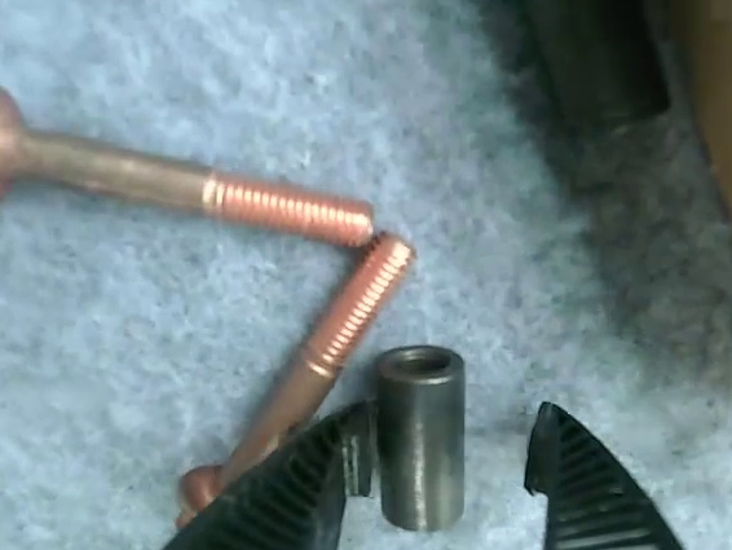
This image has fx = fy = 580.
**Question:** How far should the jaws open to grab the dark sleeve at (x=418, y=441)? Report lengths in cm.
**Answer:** 1.6

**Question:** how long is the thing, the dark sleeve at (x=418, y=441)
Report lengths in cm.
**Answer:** 3.6

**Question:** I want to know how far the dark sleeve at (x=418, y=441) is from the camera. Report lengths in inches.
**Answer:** 4.2

